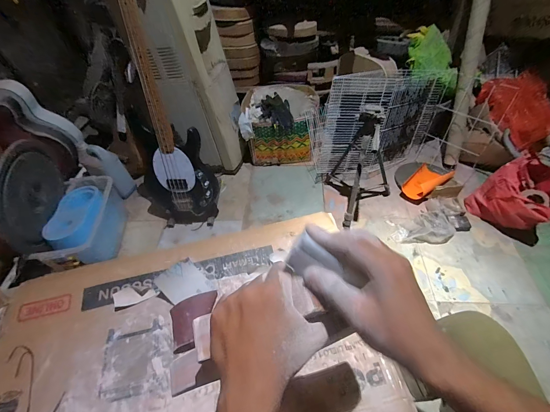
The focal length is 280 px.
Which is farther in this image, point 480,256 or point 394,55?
point 394,55

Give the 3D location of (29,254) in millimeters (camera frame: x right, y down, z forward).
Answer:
(-899, 178, 1036)

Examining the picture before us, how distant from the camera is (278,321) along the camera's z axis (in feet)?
0.85

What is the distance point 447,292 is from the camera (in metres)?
1.11

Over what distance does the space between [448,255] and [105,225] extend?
4.898 feet

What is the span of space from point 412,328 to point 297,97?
1402 millimetres

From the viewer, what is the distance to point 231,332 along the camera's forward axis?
26.5 cm

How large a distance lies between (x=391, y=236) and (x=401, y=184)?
0.32m

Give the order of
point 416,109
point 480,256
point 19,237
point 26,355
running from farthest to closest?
point 416,109 → point 480,256 → point 19,237 → point 26,355

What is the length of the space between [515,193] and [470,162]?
349mm

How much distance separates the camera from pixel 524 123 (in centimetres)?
128.7

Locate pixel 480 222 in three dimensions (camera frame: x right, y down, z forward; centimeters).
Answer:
(91.4, 7.5, 125.4)

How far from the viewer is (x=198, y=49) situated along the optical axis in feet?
3.67

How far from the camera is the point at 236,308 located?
0.27 meters

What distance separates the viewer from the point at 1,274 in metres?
1.15

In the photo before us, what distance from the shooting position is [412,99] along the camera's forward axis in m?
1.29

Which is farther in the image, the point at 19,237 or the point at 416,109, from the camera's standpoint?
the point at 416,109

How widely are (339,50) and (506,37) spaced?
0.83 m

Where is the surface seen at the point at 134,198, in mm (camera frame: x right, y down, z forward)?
(-739, -40, 1486)

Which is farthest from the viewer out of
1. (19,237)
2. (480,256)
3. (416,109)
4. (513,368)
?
(416,109)

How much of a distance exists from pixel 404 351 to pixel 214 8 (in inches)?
65.46

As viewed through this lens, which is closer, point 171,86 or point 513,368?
point 513,368

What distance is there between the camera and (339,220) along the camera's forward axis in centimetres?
134.5
